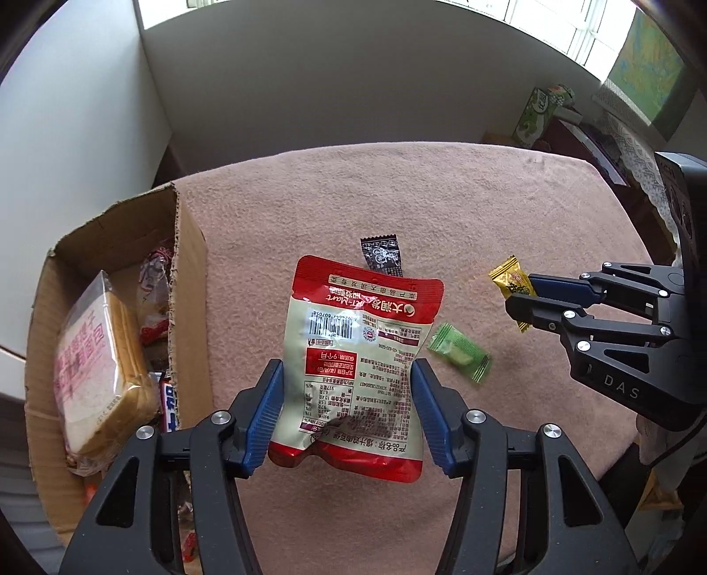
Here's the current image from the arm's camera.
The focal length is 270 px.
When the spot at pixel [185, 136] and the spot at pixel [278, 192] are compared by distance to the camera, the closer is the spot at pixel [278, 192].
In camera coordinates, the spot at pixel [199, 164] has a depth of 0.621 m.
A straight line from the spot at pixel [332, 395] to the spot at pixel [487, 262] would be 0.177 m long.
